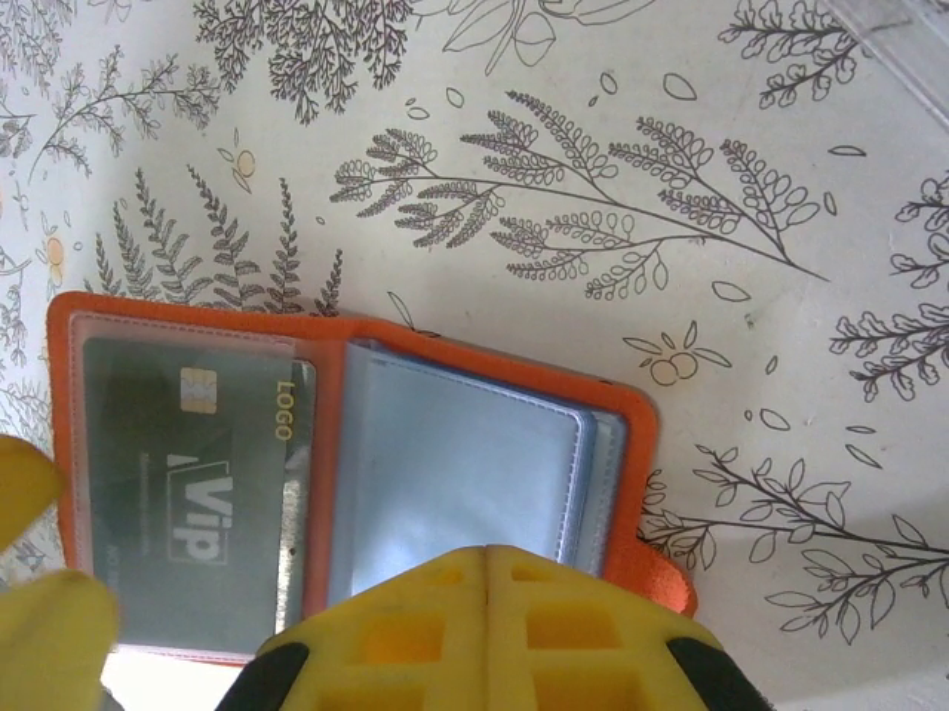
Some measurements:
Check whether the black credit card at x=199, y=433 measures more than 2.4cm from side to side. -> Yes
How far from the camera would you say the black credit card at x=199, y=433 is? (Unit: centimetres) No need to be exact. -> Approx. 14cm
